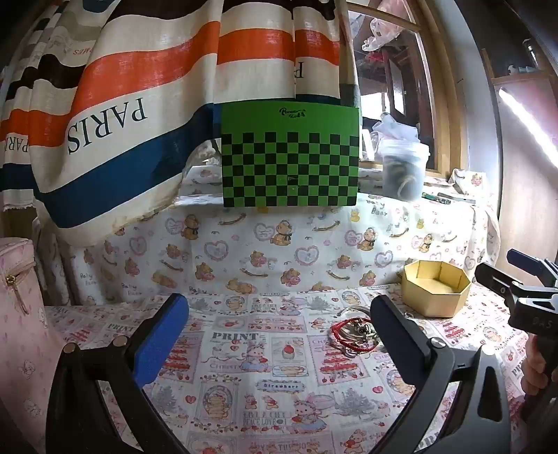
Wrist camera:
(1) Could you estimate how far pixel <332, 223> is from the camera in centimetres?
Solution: 29.4 centimetres
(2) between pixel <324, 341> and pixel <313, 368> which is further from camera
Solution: pixel <324, 341>
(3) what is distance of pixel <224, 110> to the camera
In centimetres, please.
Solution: 21.7 centimetres
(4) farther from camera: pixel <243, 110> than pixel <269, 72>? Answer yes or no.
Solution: no
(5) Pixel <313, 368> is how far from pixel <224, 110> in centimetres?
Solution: 29.8 centimetres
